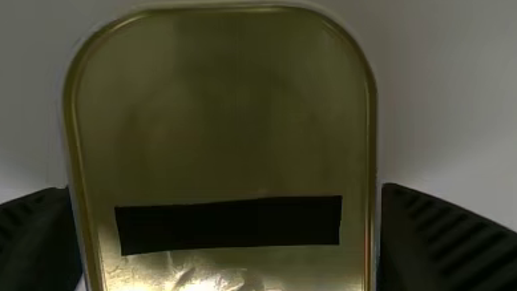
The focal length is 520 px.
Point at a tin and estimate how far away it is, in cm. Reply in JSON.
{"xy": [221, 117], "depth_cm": 9.6}
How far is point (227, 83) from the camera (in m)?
0.09
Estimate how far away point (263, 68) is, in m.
0.09
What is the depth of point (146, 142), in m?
0.10
